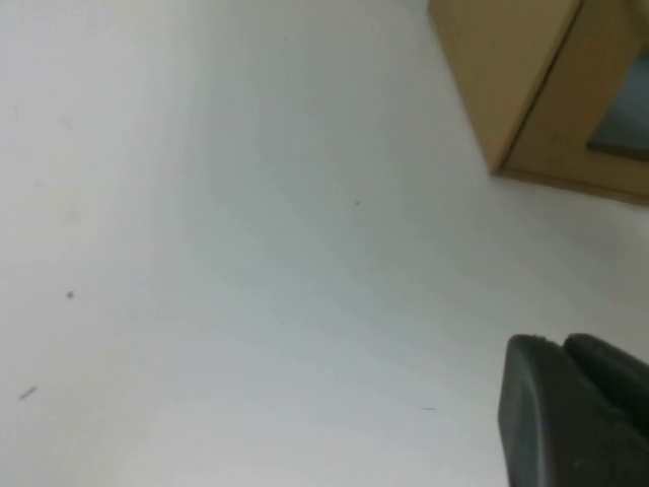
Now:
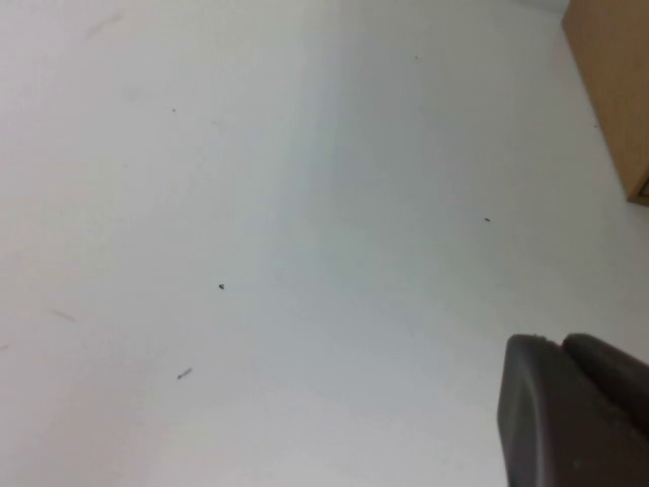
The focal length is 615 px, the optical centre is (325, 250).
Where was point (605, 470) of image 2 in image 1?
on the gripper
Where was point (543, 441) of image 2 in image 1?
on the gripper
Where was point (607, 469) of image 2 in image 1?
on the gripper
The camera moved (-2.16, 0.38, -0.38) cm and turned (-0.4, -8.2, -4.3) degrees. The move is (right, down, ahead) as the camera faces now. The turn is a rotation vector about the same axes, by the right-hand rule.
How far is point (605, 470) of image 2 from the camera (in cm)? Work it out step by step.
In image 1: it moves with the camera, so can't triangulate
Depth by eye ≈ 7.4 cm
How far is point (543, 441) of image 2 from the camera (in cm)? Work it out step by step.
In image 1: it moves with the camera, so can't triangulate
Depth by eye ≈ 8.2 cm
